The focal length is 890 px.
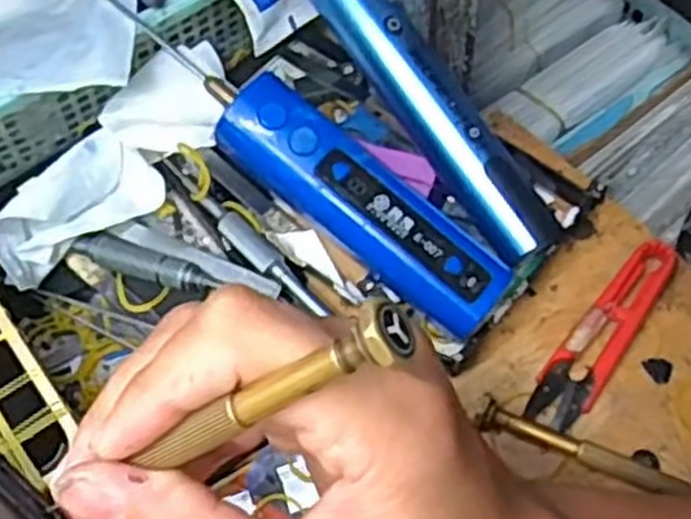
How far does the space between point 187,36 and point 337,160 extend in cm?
11.0

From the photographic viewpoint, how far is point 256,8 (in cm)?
38.0

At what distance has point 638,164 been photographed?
520 millimetres

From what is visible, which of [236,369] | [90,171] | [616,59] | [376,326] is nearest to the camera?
[376,326]

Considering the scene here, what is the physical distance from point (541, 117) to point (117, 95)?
0.267 meters

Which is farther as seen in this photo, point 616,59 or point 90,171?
point 616,59

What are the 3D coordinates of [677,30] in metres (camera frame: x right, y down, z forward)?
(0.216, -0.149, 0.576)

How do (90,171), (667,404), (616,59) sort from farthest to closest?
(616,59) > (90,171) > (667,404)

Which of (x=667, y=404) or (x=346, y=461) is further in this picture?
(x=667, y=404)

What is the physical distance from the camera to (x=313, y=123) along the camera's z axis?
356mm

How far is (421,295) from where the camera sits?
1.171 feet

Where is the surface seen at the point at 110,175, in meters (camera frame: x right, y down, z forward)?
(-0.106, -0.038, 0.405)

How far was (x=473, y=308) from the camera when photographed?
350 millimetres

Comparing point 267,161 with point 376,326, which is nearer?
point 376,326

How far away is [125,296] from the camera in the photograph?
387 mm

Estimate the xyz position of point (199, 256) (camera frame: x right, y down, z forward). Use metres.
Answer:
(-0.063, -0.001, 0.387)

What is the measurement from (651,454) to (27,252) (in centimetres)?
26.6

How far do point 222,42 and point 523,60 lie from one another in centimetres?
22.7

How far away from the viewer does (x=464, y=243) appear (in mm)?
355

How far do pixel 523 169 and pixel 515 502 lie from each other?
7.94 inches

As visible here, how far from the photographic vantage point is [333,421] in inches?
7.43

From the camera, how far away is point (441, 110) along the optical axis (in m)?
0.375
